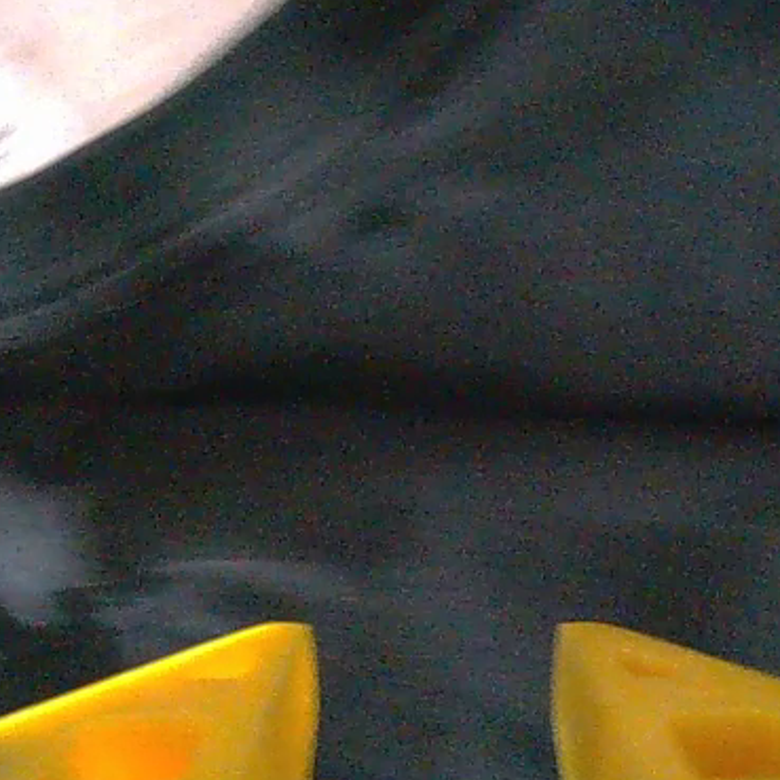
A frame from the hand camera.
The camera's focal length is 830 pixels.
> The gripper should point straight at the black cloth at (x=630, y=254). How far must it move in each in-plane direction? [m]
right by 0.034, up by 0.026
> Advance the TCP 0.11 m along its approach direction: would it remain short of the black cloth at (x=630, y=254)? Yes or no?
no
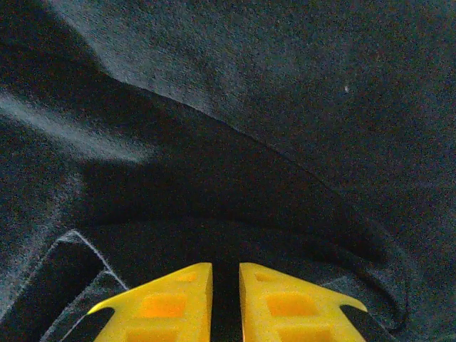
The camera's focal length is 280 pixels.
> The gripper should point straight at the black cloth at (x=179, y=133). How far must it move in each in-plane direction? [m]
left by 0.017, up by 0.040
